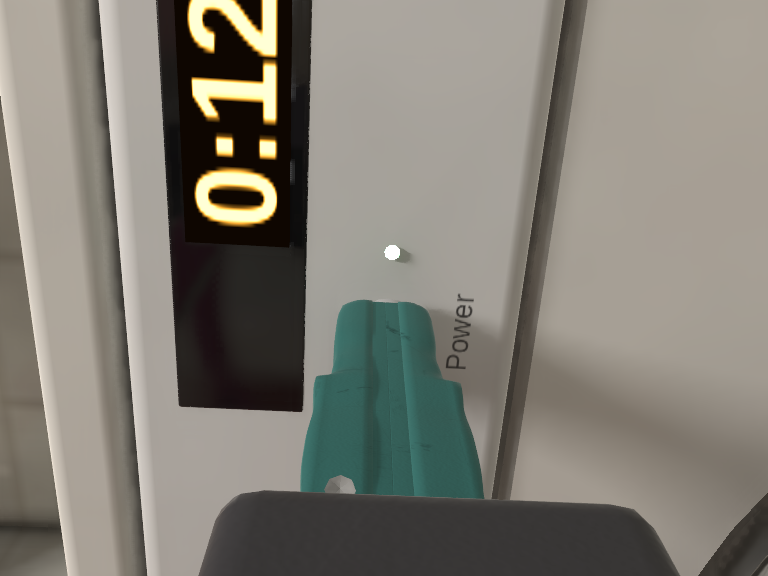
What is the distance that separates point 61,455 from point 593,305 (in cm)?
14.5

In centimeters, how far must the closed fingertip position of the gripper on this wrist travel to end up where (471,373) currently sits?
2.6

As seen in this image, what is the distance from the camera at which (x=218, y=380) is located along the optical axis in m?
0.174

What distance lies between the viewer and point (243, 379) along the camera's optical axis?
0.571ft

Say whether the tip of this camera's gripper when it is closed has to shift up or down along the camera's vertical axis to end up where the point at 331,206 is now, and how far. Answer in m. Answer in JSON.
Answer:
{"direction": "up", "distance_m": 0.030}

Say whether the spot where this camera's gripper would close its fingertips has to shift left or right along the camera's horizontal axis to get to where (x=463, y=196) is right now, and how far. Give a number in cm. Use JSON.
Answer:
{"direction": "right", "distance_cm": 1.8}

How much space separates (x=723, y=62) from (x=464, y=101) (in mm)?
58

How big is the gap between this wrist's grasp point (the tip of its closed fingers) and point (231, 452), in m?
0.054

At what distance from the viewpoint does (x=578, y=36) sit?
0.150 m

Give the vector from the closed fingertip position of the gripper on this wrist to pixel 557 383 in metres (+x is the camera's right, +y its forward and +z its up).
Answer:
(0.046, 0.013, -0.014)

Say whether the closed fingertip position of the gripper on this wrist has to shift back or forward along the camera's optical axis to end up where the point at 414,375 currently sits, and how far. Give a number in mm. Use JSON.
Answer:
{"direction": "back", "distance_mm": 38}

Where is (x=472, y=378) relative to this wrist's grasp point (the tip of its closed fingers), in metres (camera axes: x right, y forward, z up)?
(0.023, 0.007, -0.012)

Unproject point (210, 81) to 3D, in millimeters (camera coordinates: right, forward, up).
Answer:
(-37, 147, 44)

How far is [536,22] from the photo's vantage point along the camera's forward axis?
144 mm

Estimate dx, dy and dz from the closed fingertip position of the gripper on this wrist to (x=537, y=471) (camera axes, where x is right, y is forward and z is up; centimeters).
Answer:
(4.3, 2.3, -4.0)

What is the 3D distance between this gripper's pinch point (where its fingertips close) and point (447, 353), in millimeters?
18

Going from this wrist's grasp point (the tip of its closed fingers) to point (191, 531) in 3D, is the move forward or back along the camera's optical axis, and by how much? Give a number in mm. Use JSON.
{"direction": "forward", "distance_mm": 24}

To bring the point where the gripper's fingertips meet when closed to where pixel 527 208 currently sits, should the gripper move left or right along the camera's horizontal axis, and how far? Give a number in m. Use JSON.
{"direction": "right", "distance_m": 0.034}

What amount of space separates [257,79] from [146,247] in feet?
0.155

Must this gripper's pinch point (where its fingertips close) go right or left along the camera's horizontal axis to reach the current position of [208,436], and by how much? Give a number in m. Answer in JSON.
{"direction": "left", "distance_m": 0.046}
